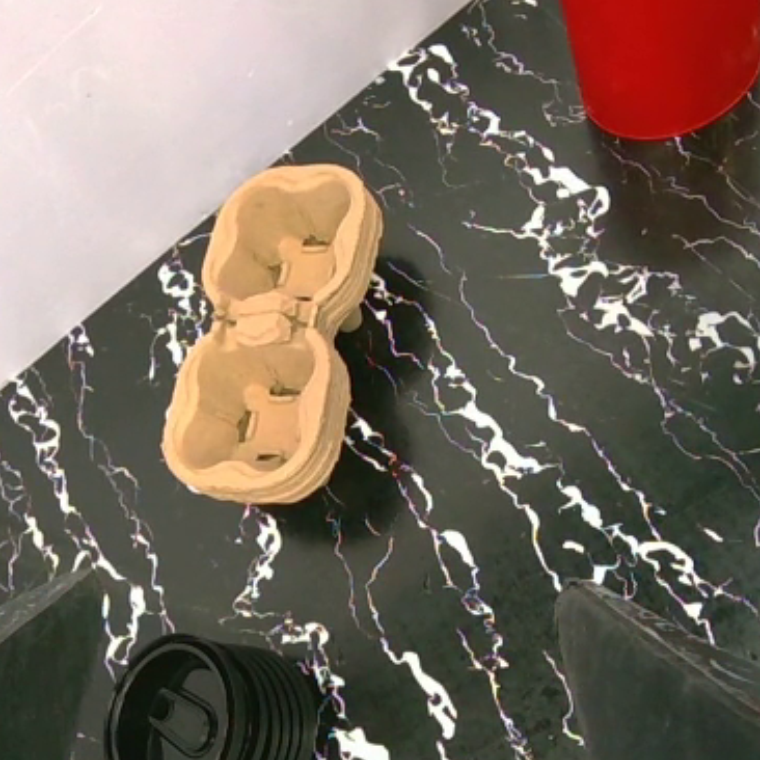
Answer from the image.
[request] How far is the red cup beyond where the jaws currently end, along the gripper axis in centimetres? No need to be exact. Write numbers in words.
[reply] Thirty-eight centimetres.
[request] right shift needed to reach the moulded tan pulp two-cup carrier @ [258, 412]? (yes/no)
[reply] No.
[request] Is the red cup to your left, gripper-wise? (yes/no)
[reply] No.
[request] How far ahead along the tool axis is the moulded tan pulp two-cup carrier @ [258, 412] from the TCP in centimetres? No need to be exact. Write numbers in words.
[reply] Twenty-nine centimetres.
